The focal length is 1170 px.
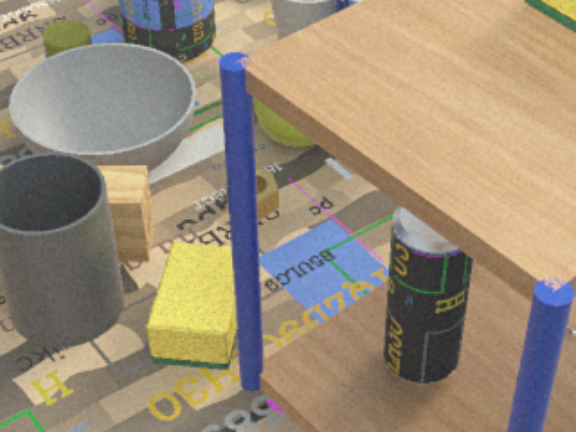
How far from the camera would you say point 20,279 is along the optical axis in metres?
0.805

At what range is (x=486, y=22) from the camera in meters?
0.663

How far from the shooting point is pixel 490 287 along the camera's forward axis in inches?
34.03

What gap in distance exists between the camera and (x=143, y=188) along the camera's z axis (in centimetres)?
88.1

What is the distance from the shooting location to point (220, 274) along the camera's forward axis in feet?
2.765
